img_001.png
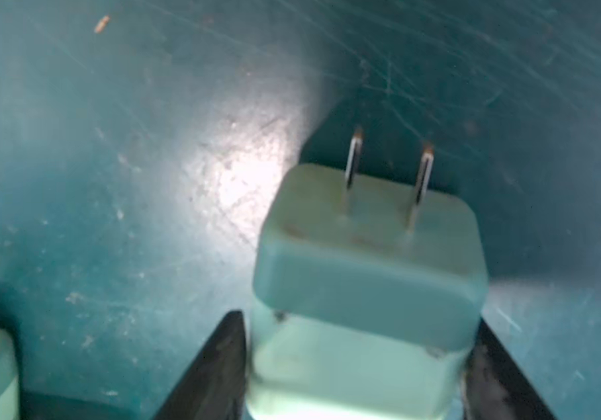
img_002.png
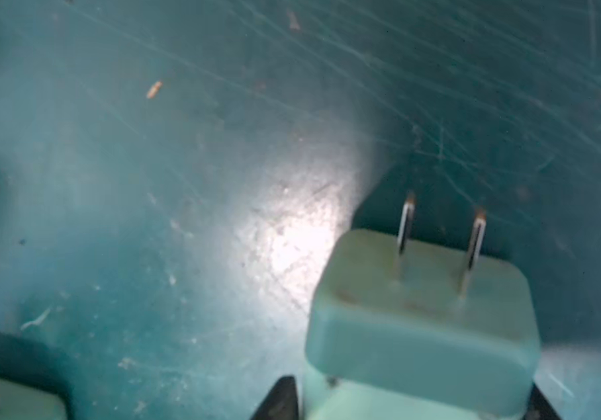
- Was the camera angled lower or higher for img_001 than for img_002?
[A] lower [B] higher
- [A]
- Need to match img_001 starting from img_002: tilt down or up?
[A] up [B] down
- [B]
